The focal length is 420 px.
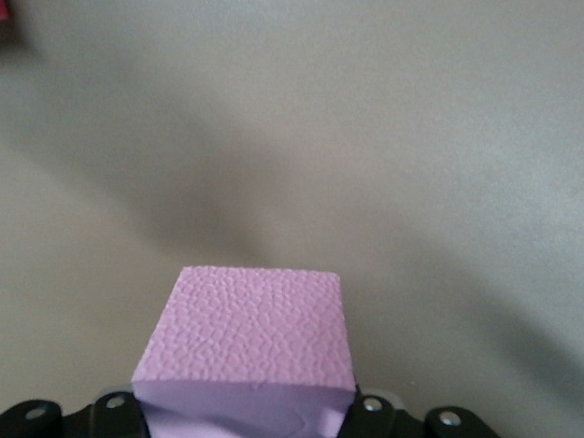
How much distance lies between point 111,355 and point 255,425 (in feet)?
0.808

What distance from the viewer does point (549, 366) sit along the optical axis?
0.278 meters

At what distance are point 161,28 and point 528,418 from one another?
0.350 meters

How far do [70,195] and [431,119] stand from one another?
23.6cm

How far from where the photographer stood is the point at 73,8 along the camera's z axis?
23.9cm

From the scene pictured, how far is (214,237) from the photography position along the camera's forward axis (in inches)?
10.82

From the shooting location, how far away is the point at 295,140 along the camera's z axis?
24.9cm

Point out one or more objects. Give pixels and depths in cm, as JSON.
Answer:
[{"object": "pink block", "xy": [246, 345], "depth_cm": 11.9}]

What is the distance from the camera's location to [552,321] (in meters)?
0.267

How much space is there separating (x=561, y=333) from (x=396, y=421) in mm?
216

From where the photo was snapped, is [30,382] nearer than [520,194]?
No

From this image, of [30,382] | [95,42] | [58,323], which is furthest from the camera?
[30,382]

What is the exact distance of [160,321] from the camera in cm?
12.8

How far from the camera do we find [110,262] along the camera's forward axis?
0.952 ft

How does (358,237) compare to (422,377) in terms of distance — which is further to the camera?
(422,377)

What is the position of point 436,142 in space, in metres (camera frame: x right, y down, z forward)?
(0.083, -0.044, 0.241)

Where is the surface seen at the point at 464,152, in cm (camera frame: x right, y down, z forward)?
(9.8, -3.8, 24.0)

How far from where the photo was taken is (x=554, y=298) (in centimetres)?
26.2
